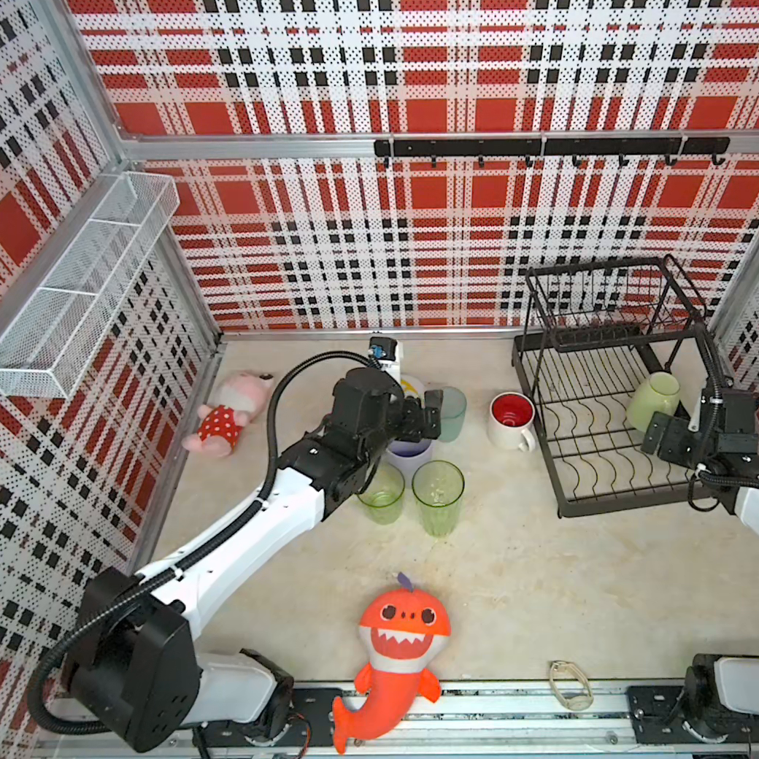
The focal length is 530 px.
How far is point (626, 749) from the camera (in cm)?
72.8
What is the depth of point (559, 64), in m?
0.83
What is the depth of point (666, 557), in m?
0.90
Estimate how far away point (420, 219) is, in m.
1.06
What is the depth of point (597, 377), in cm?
112.3
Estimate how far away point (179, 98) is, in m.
0.87
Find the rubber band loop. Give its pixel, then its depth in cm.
(576, 703), 74.4 cm
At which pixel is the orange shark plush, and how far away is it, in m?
(401, 630), 0.755 m
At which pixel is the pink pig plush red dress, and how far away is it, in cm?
(222, 422), 100.3 cm
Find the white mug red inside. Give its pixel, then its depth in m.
(512, 414), 1.066 m
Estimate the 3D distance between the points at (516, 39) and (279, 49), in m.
0.36
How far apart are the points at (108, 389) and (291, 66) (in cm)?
60.6
